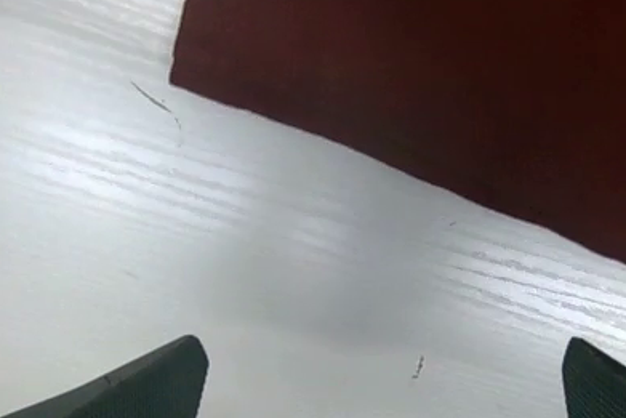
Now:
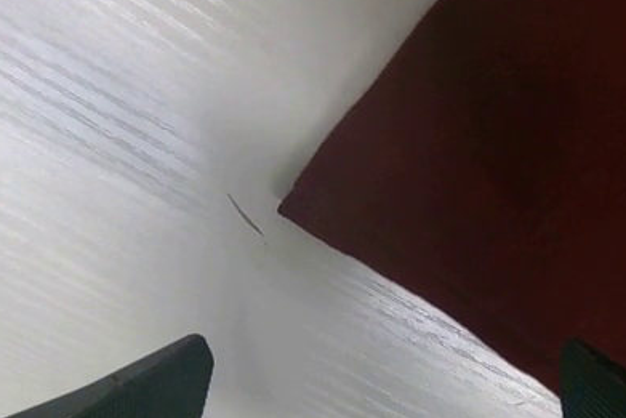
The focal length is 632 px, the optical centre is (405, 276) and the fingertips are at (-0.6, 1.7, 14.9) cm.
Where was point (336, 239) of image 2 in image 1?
[226, 95]
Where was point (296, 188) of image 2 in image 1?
[176, 56]
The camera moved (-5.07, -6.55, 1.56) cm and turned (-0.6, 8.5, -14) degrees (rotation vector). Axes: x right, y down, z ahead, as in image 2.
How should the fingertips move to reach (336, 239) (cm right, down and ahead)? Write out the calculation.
Match in image 1: (226, 95)
Lens distortion: small
Corrected for the turn = (226, 95) rotated by (0.6, -8.5, 14) degrees = (174, 27)
Shift in y = 27 − 239 = -212 px
Pixels from centre = 27 − 276 = -249 px
Depth = (focal length × move down − pixels from centre × move ahead) / shift = (632 × (-6.55) − (-249) × 1.56) / (-212) = (-4139.6 − (-388.44)) / (-212) = -3751.16 / (-212) = 17.7 cm
Right of the camera = (x − centre x) × depth / focal length = (336 − 405) × 17.7 / 632 = -1.9 cm
Down from the camera = (y − centre y) × depth / focal length = (239 − 276) × 17.7 / 632 = -1.0 cm
From the fingertips = (right, down, depth) − fingertips = (-1.9, -1.0, 17.7) − (-0.6, 1.7, 14.9) = (-1.3, -2.7, 2.8) cm
Is that point where the fingertips would close? no
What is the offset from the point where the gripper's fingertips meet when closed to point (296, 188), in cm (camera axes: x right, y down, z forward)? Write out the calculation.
Match in image 1: (176, 56)
Lens distortion: small
Corrected for the turn = (176, 56) rotated by (0.6, -8.5, 14) degrees = (130, -29)
Shift in y = -29 − 188 = -217 px
Pixels from centre = -29 − 276 = -305 px
Depth = (focal length × move down − pixels from centre × move ahead) / shift = (632 × (-6.55) − (-305) × 1.56) / (-217) = (-4139.6 − (-475.8)) / (-217) = -3663.8 / (-217) = 16.9 cm
Right of the camera = (x − centre x) × depth / focal length = (296 − 405) × 16.9 / 632 = -2.9 cm
Down from the camera = (y − centre y) × depth / focal length = (188 − 276) × 16.9 / 632 = -2.4 cm
From the fingertips = (right, down, depth) − fingertips = (-2.9, -2.4, 16.9) − (-0.6, 1.7, 14.9) = (-2.3, -4.1, 2.0) cm
Is that point where the fingertips would close? no
